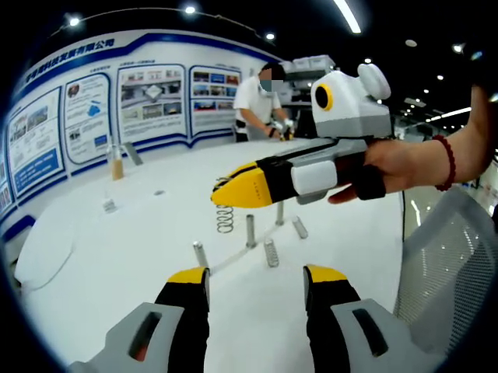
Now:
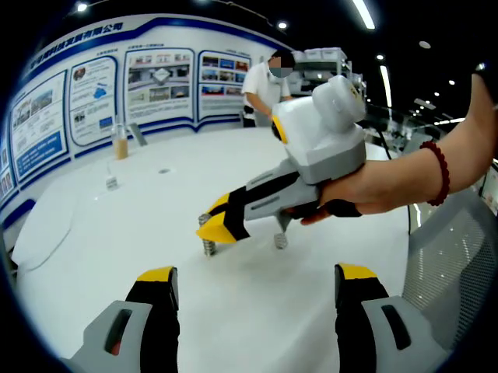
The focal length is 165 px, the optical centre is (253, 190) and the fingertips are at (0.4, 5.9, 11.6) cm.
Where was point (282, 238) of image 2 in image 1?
[274, 257]
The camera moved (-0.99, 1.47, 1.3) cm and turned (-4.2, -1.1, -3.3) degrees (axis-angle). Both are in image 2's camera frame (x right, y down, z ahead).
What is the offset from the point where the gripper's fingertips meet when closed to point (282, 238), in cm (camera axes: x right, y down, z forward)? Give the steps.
Same point in image 1: (274, 257)
Lens distortion: small
With the camera's turn undone = (274, 257) rotated by (4.2, 1.1, 3.3) degrees = (273, 245)
Shift in x = 273 - 282 = -9 px, too small to triangulate
Estimated depth ≈ 22.0 cm
Right of the camera ≈ 4.0 cm
Down from the camera ≈ 6.7 cm
From the fingertips = (right, down, depth) - fingertips = (4.0, 6.7, 22.0) - (0.4, 5.9, 11.6) = (3.6, 0.8, 10.4) cm
Between the fingers? no
